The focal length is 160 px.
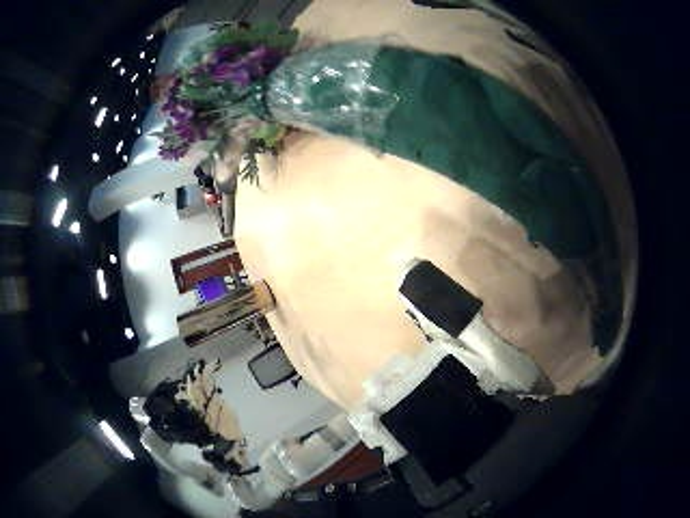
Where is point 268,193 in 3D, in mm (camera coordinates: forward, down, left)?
(262, -109, 126)

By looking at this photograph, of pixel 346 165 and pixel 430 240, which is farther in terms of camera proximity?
pixel 346 165

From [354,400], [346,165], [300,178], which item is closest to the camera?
[346,165]

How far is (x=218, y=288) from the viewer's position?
63.46 inches

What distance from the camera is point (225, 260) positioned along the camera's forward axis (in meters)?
3.520

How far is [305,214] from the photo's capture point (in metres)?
0.198

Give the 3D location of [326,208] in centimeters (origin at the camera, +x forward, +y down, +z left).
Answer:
(16.5, -4.9, 1.4)

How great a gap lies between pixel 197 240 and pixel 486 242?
4.718m

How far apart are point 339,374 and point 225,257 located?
169.85 inches

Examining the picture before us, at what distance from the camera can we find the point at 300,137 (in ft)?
0.520

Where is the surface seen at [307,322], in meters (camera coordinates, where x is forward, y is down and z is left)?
(0.317, 0.138, 0.068)

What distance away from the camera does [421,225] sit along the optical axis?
0.102m

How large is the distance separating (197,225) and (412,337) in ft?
15.853

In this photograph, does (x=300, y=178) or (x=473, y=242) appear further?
(x=300, y=178)

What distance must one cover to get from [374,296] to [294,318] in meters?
0.285

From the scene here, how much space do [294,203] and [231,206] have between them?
3168mm

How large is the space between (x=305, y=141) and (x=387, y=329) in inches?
8.63

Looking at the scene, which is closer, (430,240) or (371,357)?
(430,240)

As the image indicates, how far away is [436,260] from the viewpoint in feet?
0.330

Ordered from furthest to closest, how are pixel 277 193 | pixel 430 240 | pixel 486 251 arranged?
pixel 277 193 → pixel 430 240 → pixel 486 251

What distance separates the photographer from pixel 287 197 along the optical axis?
0.217 m

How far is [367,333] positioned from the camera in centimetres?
18.1

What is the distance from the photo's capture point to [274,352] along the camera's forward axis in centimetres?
171.4
